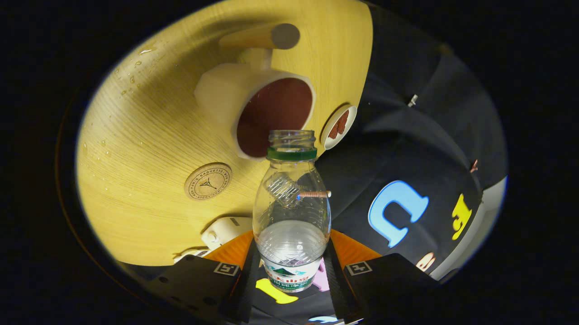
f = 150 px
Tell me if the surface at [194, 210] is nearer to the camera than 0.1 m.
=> no
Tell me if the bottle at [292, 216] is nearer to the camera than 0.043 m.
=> no
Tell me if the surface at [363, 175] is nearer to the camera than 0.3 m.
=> no
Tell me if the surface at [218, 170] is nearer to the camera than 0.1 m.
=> no
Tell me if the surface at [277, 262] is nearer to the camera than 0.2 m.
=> yes
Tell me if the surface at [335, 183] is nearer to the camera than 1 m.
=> yes
